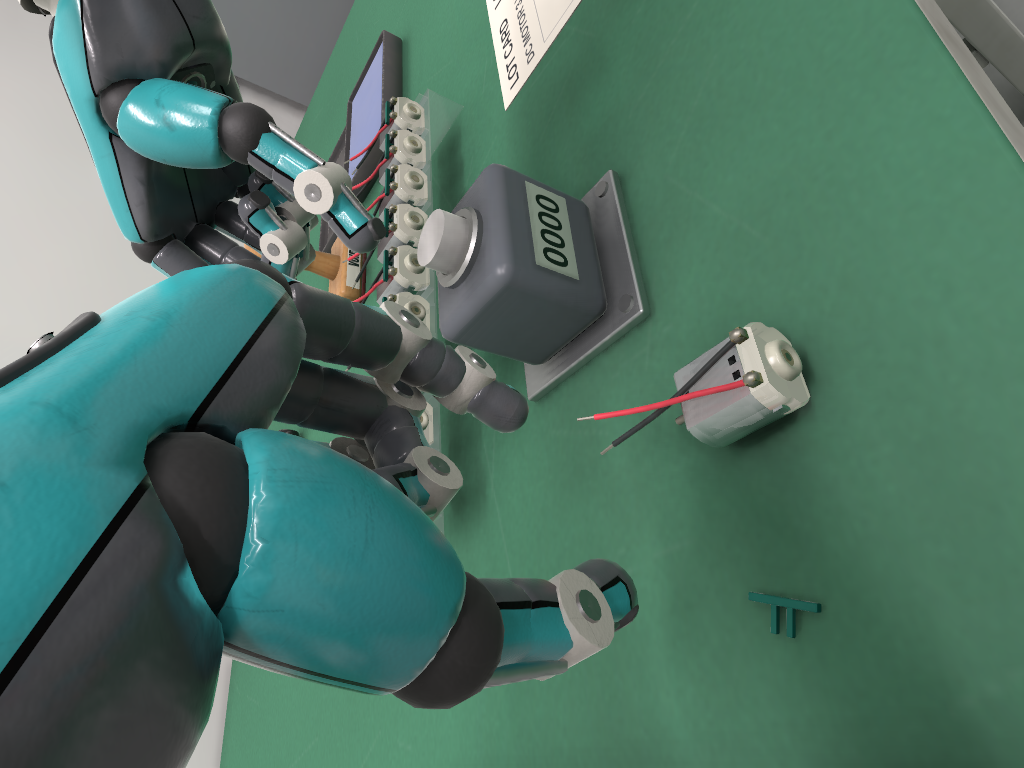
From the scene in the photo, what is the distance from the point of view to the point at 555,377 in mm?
223

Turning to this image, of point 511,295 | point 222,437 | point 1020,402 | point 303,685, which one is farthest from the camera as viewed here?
point 303,685

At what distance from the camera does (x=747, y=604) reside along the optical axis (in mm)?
147

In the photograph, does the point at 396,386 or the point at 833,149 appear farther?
the point at 833,149

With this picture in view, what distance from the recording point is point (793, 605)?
0.136 m

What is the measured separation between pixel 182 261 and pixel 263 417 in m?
0.146

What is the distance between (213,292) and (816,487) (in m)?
0.122

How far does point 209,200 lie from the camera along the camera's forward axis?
0.668ft

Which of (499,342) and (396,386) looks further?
(499,342)

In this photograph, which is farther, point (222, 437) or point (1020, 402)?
point (1020, 402)

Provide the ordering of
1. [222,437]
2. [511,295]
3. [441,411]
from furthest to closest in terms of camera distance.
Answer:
[441,411]
[511,295]
[222,437]

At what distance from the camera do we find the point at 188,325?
6.6 centimetres

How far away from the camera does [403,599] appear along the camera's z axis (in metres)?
0.061

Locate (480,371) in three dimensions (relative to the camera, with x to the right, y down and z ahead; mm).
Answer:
(-6, -2, 120)

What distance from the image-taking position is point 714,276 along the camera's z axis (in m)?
0.177

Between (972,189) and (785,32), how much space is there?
0.076m

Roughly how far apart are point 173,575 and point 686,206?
17.5 cm

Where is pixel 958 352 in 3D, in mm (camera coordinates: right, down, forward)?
(83, -6, 122)

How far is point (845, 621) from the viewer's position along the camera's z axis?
128 mm

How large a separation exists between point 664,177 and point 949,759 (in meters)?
0.159

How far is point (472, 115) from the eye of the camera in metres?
0.346

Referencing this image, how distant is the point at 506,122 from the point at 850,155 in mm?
191

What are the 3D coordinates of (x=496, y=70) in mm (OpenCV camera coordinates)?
(-8, -158, 332)
